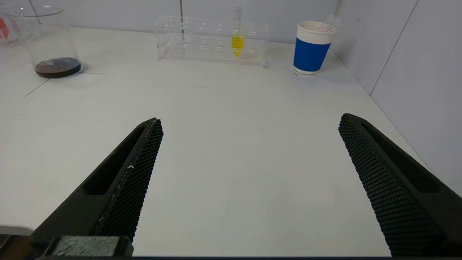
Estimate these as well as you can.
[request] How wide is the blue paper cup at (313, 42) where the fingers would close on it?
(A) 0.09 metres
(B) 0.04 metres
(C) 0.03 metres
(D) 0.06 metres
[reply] D
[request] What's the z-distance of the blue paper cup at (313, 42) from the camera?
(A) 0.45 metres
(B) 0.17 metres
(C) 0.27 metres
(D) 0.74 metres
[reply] A
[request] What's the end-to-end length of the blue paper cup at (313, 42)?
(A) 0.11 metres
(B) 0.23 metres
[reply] A
